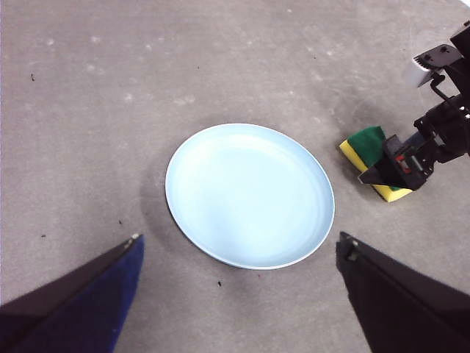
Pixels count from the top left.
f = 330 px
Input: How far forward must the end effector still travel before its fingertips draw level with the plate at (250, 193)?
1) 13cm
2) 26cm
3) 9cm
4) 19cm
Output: 2) 26cm
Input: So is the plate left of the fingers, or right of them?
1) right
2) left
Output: 1) right
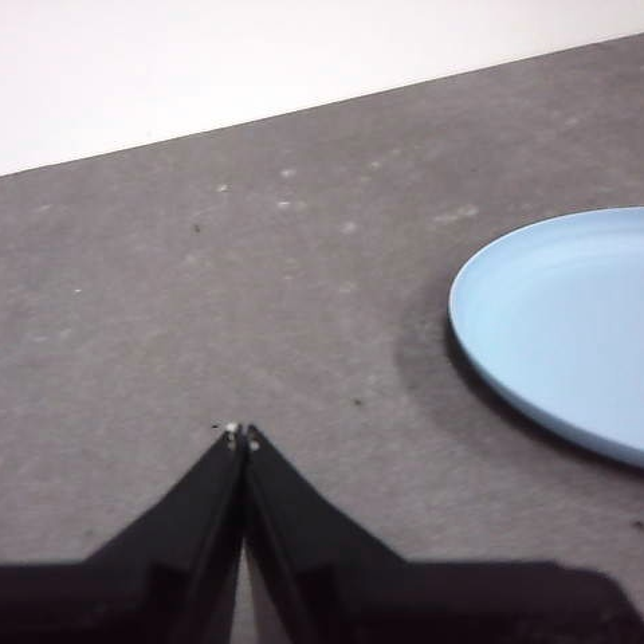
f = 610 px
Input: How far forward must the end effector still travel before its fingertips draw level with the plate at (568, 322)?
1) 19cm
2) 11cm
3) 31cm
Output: 1) 19cm
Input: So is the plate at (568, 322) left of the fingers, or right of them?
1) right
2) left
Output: 1) right
